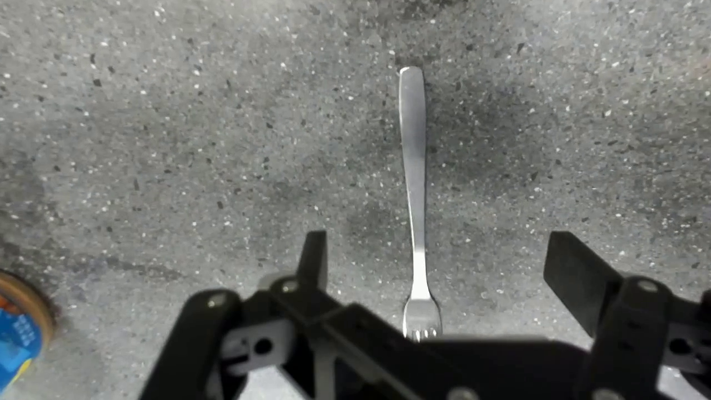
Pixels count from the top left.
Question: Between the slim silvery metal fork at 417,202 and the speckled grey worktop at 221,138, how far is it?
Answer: around 11.0cm

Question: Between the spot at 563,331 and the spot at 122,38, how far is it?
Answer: around 29.8cm

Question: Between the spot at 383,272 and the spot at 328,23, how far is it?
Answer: around 14.0cm

